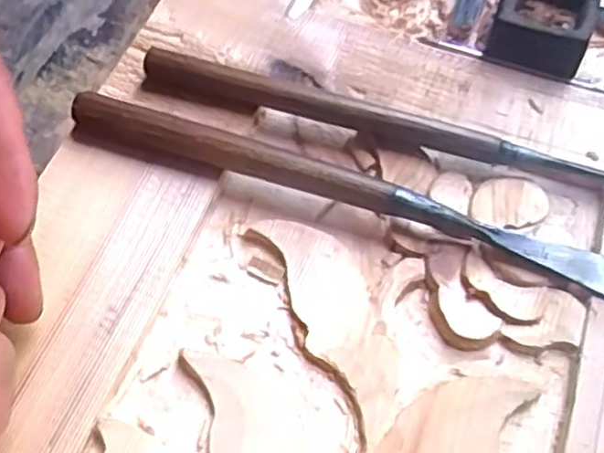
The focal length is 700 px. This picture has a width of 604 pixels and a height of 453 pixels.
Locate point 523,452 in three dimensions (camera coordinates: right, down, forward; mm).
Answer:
(85, 87, 273)

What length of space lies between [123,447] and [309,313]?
0.089m

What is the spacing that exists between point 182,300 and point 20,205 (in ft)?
0.302

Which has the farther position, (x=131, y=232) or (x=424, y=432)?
(x=131, y=232)

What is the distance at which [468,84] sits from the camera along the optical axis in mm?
355

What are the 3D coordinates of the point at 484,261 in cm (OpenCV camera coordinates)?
(7.9, 1.5, 30.7)

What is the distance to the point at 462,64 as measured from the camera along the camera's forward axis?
1.196 feet

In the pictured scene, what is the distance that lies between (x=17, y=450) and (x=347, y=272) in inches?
5.77

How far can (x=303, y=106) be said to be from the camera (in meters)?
0.330

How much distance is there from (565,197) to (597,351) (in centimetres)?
7.7

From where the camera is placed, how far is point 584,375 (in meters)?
0.281

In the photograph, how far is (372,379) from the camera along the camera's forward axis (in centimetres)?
27.7

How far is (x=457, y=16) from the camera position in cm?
38.1

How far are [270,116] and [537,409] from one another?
178 millimetres

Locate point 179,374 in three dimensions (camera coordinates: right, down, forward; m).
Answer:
(-0.049, 0.059, 0.278)

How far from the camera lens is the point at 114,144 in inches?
12.55

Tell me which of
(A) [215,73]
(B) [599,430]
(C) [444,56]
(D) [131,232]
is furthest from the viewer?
(C) [444,56]

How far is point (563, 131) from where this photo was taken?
0.342 m

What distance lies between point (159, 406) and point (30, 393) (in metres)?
0.049

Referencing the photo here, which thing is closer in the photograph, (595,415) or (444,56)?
(595,415)

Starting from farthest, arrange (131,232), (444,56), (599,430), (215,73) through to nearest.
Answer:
(444,56) > (215,73) > (131,232) > (599,430)

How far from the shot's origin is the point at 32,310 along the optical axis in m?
0.265
